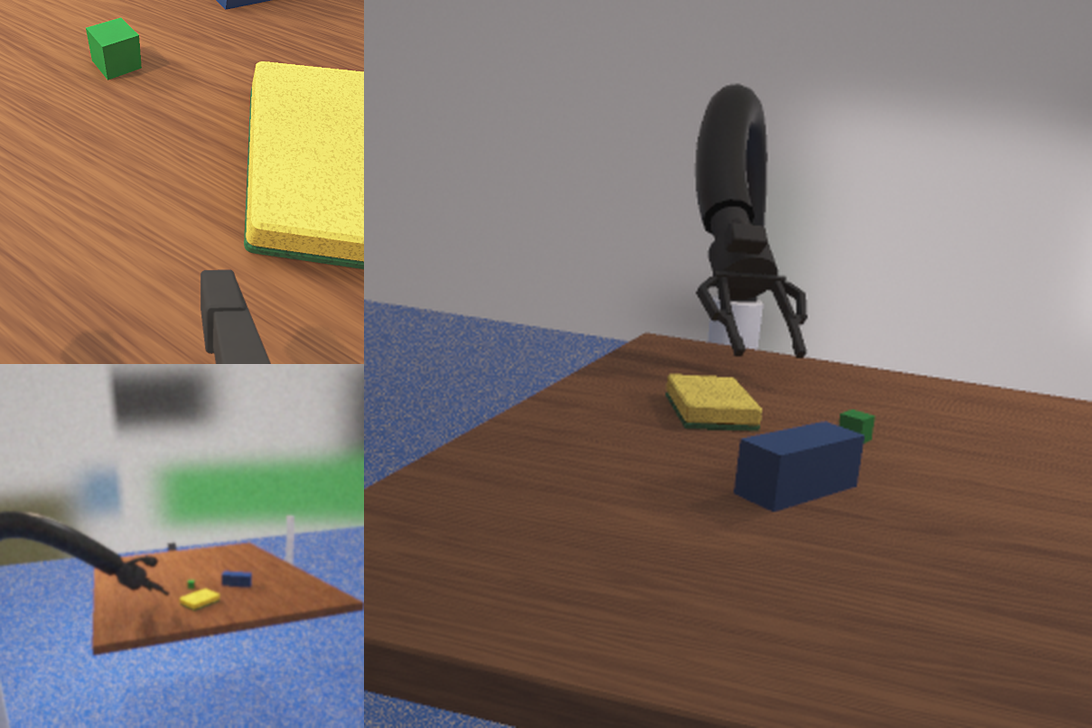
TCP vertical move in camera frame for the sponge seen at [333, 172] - Up.
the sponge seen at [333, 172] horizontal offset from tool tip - Right 0.097 m.
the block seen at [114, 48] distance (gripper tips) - 0.161 m.
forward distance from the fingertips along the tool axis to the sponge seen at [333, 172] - 0.058 m.
